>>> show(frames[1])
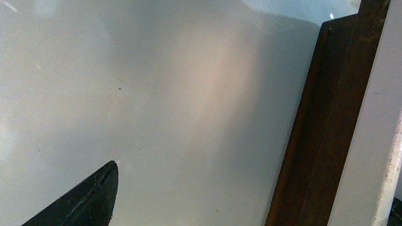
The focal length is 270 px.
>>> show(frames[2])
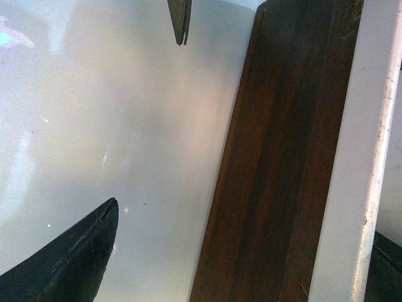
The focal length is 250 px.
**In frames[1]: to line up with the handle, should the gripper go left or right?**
Right.

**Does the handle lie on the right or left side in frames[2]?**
Right.

